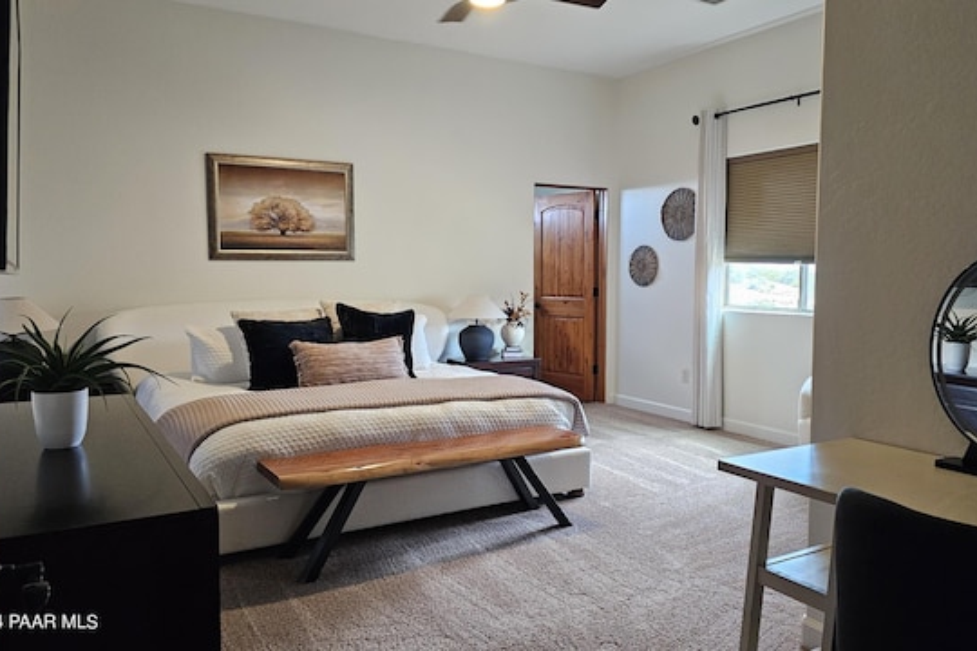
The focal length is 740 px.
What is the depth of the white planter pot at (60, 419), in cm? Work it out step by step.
Edges: (60, 392), (60, 449)
True size ≈ 12.6 cm
Size in the image = 449 - 392 = 57 px
Depth = focal length * true size / size in the image = 740 * 12.6 / 57 = 163.6 cm
